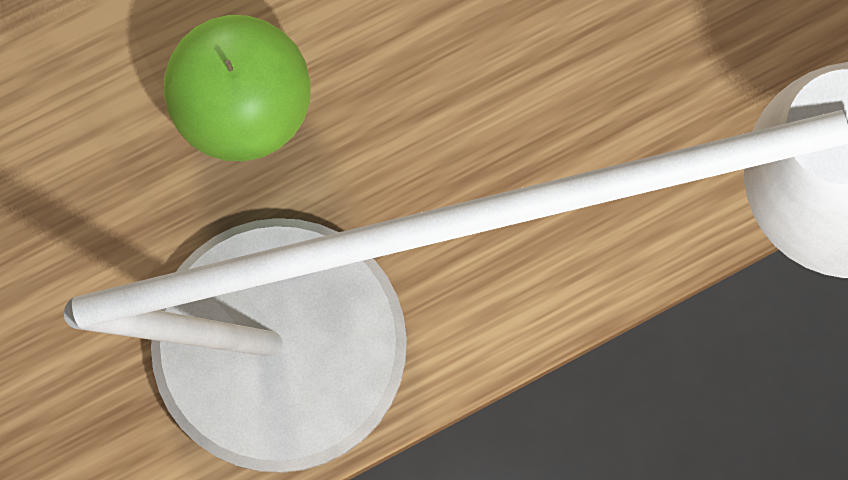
depth from camera for the point at column 462, row 361
[inches]
Answer:
about 31.3 inches
Tell me the distance between the point at column 86, row 435 and the point at column 474, row 417. [inches]
Answer:
about 36.2 inches
Distance, the point at column 462, row 361 to the point at column 194, row 344? [inches]
Answer:
about 6.0 inches
Which one is deeper in the image, the point at column 319, row 369 or the point at column 474, row 417?
Answer:
the point at column 474, row 417
So how far is the point at column 838, row 256 from the point at column 319, row 369? [inches]
Answer:
about 10.2 inches
Could you check which is nearer to the camera, the point at column 443, row 373 or the point at column 838, row 256?
Answer:
the point at column 838, row 256
How far away from the viewer does the point at column 194, row 344 sit? [inches]
Answer:
about 27.3 inches
